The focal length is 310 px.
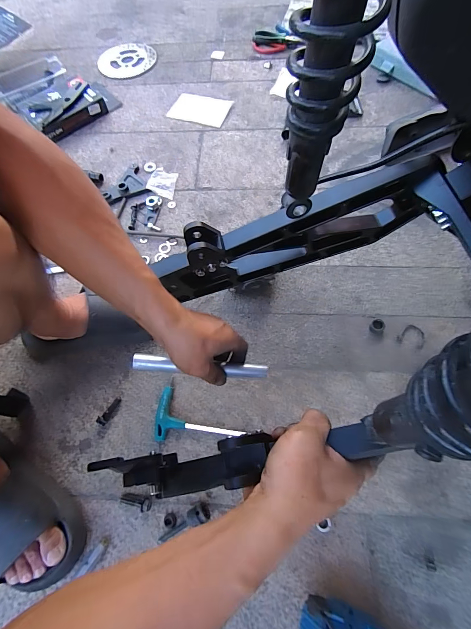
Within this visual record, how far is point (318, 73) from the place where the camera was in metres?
0.19

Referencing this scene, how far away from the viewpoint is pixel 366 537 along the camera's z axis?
41.7cm

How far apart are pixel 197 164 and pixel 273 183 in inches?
7.28

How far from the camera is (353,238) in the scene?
0.39 meters

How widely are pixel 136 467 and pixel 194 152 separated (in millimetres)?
689

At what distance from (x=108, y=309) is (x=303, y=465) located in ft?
1.27

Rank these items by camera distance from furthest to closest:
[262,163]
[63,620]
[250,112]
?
[250,112] > [262,163] > [63,620]

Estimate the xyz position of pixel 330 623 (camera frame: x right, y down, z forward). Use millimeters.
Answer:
(102, 331, 332)

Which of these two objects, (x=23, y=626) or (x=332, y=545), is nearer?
(x=23, y=626)

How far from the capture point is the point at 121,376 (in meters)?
0.53

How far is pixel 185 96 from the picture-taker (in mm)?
817

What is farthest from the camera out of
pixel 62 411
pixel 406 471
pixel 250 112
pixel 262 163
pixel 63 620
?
pixel 250 112

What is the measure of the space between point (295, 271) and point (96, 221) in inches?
15.47

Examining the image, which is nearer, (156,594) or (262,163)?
(156,594)

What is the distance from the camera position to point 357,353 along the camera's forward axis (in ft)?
1.71

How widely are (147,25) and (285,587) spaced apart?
4.624 feet

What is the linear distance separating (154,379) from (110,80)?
0.85 metres

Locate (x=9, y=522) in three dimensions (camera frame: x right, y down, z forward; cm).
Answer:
(-29.4, 27.1, 40.4)

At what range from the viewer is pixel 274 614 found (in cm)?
38.9

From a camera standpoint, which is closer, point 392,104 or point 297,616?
point 297,616

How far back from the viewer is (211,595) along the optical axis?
0.19 m

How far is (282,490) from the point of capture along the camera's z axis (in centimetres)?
22.3

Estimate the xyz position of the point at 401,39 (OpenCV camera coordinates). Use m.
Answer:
(0.114, -0.189, 0.213)
